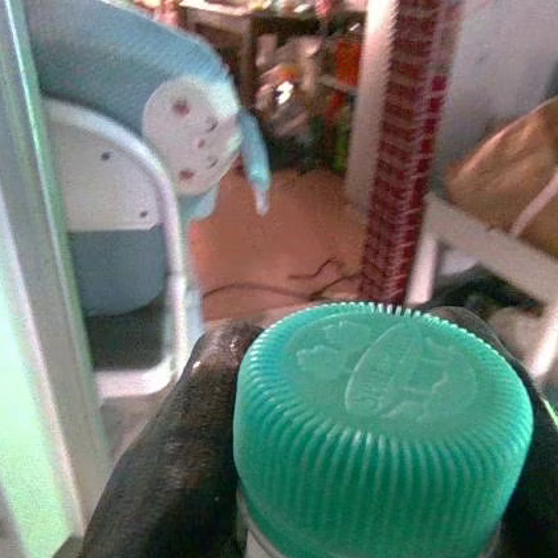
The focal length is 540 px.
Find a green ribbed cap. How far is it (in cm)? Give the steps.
Location: (382, 423)
Edges: (235, 420), (517, 477)
Apparent size = sqrt((517 - 235)^2 + (477 - 420)^2) = 288 px
Physical size: about 3.2 cm
Depth = focal length * physical size / apparent size = 540 * 3.2 / 288 = 6.0 cm
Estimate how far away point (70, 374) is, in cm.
53.0
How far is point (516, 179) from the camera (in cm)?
105.9
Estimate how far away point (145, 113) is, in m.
0.548
